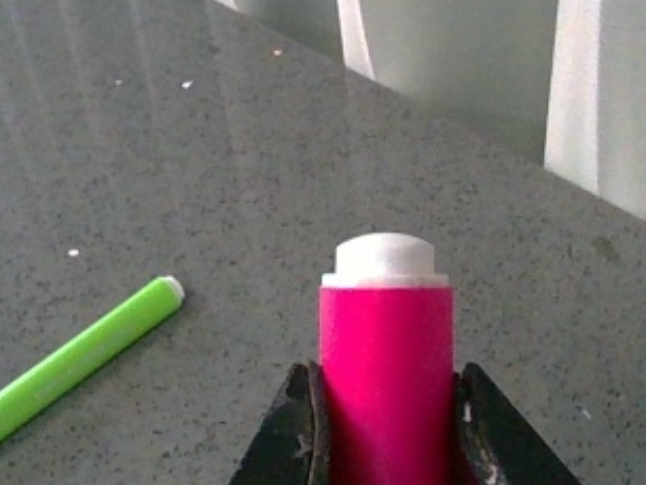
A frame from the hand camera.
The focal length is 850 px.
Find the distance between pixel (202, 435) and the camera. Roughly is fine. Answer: Approximately 32 cm.
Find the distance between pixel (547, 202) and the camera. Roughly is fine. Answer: Approximately 40 cm.
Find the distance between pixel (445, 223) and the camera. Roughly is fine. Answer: Approximately 39 cm.
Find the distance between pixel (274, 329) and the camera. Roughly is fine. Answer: Approximately 35 cm.
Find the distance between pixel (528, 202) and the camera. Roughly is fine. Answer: Approximately 40 cm.
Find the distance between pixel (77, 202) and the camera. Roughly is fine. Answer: Approximately 43 cm.
